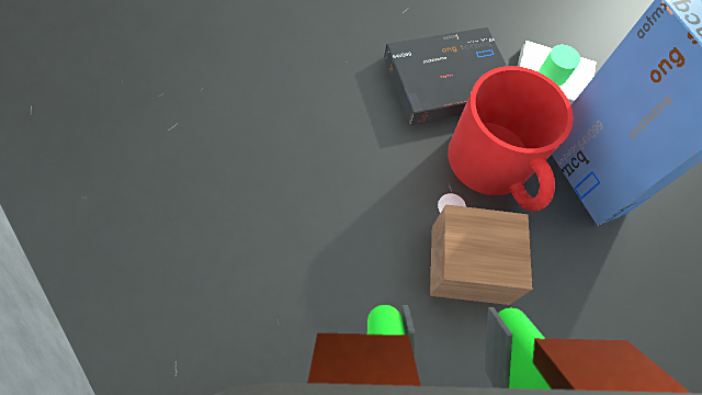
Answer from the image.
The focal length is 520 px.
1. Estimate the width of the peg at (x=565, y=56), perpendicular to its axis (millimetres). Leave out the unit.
25
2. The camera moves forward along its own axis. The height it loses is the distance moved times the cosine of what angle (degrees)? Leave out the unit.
26
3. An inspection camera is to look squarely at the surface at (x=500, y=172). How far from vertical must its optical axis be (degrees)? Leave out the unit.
88
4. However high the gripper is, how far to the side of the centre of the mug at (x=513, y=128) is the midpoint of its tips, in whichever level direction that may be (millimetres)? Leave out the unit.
211
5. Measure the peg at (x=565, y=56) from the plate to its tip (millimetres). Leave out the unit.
23
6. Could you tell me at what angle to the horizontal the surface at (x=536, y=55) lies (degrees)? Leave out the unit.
0
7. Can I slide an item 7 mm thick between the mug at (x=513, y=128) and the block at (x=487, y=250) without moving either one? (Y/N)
Y
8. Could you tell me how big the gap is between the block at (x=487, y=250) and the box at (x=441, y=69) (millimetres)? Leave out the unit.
90
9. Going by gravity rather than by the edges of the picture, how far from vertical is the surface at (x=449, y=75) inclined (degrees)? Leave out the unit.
90
